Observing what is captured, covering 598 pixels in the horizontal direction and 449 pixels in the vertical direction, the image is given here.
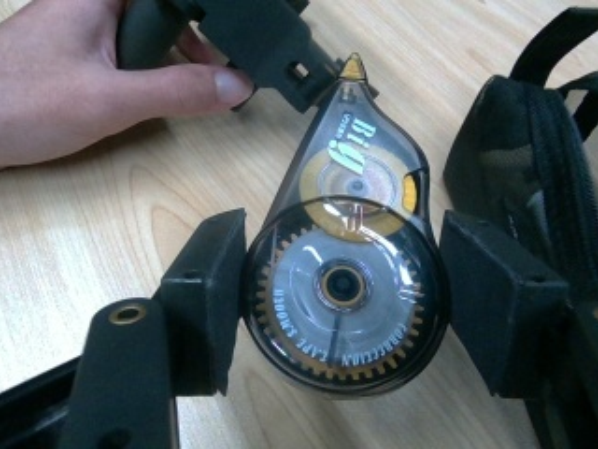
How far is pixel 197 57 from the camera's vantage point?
232mm

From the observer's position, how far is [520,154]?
0.140m

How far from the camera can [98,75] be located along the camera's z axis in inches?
6.49

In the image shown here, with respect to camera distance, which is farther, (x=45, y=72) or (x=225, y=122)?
(x=225, y=122)

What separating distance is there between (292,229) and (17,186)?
170 millimetres

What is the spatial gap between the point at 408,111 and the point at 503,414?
0.529ft

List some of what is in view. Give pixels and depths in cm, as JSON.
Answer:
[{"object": "black zipped pouch", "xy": [550, 188], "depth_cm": 12.3}, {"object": "correction tape dispenser", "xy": [346, 272], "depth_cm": 8.9}]

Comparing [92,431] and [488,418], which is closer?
[92,431]

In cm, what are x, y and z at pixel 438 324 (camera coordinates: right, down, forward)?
(3.0, 2.2, 8.8)

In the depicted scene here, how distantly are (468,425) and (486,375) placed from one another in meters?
0.086

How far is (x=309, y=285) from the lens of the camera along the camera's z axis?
8.9 cm

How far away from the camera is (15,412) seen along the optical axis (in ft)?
0.207

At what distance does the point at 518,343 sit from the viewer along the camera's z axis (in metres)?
0.073

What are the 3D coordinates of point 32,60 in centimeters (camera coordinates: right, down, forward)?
(-10.5, -6.4, 15.9)

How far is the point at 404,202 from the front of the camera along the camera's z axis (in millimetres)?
99

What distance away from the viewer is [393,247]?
9.0 cm

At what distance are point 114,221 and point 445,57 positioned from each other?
22.4 centimetres

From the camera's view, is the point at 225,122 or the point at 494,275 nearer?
the point at 494,275
